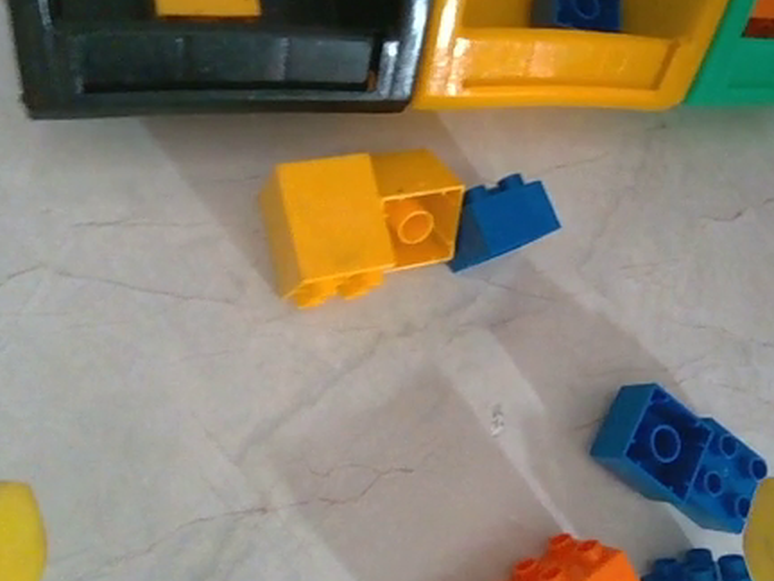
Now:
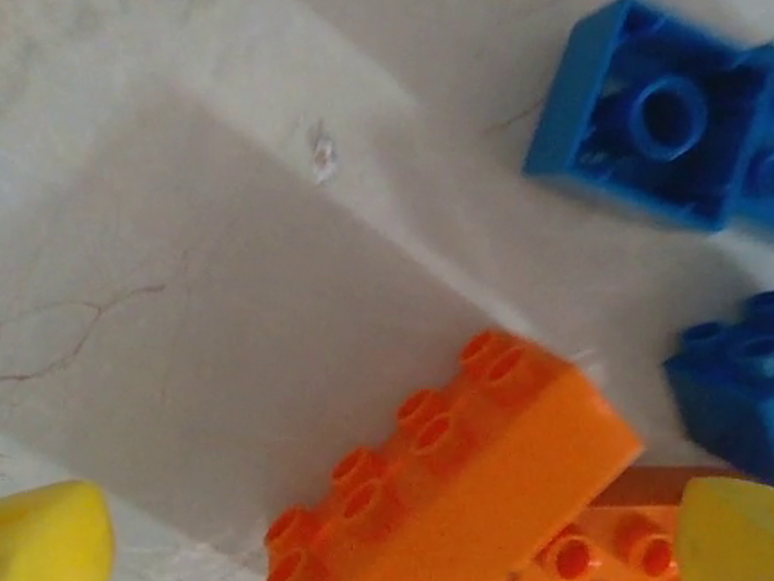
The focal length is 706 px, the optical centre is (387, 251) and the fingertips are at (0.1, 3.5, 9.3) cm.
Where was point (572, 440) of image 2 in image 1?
out of view
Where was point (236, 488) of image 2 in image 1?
out of view
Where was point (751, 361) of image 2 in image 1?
[695, 574]
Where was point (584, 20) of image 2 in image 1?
[627, 387]
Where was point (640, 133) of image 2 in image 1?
[653, 447]
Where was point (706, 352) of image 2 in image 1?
[669, 571]
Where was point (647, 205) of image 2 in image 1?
[652, 483]
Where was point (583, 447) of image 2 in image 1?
out of view
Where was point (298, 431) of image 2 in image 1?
[459, 569]
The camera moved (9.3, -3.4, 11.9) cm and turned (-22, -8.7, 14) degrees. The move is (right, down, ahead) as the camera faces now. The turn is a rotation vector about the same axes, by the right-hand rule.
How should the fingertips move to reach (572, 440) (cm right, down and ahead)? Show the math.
Match in image 1: out of view, so can't triangulate
Estimated depth ≈ 11.0 cm
Right of the camera = (x − centre x) × depth ÷ focal length = (572 − 387) × 11.0 ÷ 706 = 2.9 cm
Down from the camera = (y − centre y) × depth ÷ focal length = (440 − 251) × 11.0 ÷ 706 = 2.9 cm
Offset = (right, down, depth) − fingertips = (2.9, 2.9, 11.0) − (0.1, 3.5, 9.3) = (2.8, -0.6, 1.7) cm
Would the fingertips close on that exact spot? no
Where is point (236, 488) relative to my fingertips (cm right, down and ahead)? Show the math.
Match in image 1: out of view, so can't triangulate
Estimated depth ≈ 13.3 cm
Right of the camera = (x − centre x) × depth ÷ focal length = (236 − 387) × 13.3 ÷ 706 = -2.8 cm
Down from the camera = (y − centre y) × depth ÷ focal length = (488 − 251) × 13.3 ÷ 706 = 4.5 cm
Offset = (right, down, depth) − fingertips = (-2.8, 4.5, 13.3) − (0.1, 3.5, 9.3) = (-2.9, 1.0, 4.0) cm
Would the fingertips close on that exact spot? no
